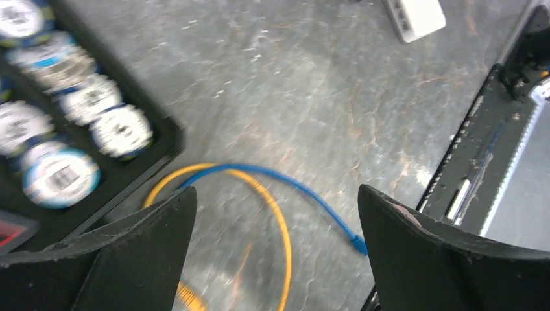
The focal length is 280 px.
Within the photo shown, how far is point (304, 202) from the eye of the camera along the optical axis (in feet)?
1.058

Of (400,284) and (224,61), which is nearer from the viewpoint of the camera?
(400,284)

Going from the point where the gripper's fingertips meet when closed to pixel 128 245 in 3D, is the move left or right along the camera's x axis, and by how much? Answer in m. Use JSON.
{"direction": "left", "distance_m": 0.042}

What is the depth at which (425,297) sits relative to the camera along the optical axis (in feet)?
0.263

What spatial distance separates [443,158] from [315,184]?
0.216 meters

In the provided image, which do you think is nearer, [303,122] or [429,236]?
[429,236]

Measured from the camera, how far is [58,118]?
202mm

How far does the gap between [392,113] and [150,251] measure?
1.170 ft

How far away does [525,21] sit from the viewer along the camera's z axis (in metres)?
0.500

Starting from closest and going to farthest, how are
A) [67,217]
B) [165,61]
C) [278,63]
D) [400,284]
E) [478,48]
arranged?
[400,284]
[67,217]
[165,61]
[278,63]
[478,48]

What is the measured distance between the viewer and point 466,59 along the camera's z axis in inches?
17.32

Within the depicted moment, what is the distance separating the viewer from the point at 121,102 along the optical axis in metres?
0.224

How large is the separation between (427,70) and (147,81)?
0.374 metres

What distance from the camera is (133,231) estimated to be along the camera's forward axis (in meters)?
0.087

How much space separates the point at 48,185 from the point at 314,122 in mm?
254

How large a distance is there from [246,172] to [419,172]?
9.71 inches

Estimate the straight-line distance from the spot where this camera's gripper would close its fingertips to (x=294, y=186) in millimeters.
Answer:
172

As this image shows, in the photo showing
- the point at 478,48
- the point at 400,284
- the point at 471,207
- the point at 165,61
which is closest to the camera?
the point at 400,284

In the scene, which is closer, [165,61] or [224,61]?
[165,61]

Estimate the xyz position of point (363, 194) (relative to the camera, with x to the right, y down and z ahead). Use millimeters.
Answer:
(41, 19, 138)

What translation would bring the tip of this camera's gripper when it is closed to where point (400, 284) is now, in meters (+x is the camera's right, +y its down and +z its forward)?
(0.044, 0.026, -0.053)

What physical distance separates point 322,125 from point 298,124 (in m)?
0.032

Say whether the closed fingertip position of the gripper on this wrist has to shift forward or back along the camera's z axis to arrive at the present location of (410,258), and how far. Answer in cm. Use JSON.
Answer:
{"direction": "back", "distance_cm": 6.1}

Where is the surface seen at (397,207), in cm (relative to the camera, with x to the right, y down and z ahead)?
(4.5, 2.0, 10.7)

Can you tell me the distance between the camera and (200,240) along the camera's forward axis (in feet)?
0.915

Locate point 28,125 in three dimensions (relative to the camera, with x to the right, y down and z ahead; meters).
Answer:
(-0.184, -0.023, 0.204)

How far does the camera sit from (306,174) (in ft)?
1.069
